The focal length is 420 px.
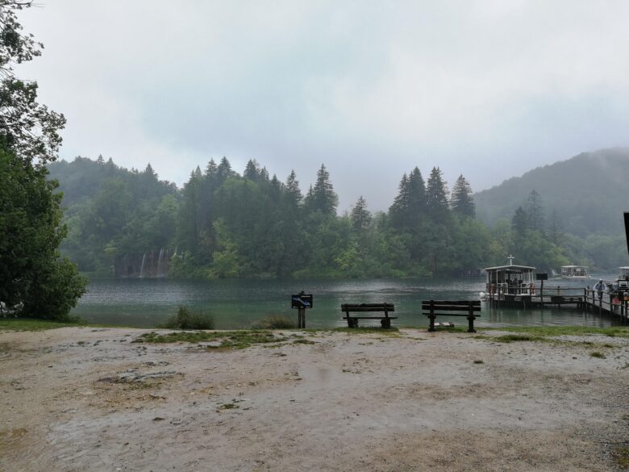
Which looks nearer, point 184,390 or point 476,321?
point 184,390

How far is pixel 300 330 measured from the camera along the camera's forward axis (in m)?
18.1

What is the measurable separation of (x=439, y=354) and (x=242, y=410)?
678cm

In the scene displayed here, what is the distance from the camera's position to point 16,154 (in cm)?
2364

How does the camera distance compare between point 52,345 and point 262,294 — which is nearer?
point 52,345

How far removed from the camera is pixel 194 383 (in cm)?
863

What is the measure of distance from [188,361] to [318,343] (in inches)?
179

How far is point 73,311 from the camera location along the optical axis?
39.3 meters

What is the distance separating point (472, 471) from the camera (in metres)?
4.60

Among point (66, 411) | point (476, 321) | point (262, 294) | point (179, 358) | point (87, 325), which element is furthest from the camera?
point (262, 294)

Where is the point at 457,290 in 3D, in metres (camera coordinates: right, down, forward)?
(23.76, 9.10, 70.19)

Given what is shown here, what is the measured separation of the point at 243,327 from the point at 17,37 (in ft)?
63.6

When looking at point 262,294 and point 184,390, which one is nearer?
point 184,390

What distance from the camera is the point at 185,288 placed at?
261ft

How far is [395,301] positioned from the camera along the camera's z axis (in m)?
50.8

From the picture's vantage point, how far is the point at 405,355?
1168cm

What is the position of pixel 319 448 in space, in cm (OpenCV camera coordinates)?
(7, 267, 532)

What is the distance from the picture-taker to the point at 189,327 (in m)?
20.7

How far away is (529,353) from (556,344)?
218 centimetres

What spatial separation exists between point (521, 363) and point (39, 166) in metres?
26.8

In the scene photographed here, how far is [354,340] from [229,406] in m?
8.03

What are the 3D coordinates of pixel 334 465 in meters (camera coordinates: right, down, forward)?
(0.23, 2.62, 4.82)

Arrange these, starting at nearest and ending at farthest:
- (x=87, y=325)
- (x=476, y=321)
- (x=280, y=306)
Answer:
(x=87, y=325)
(x=476, y=321)
(x=280, y=306)
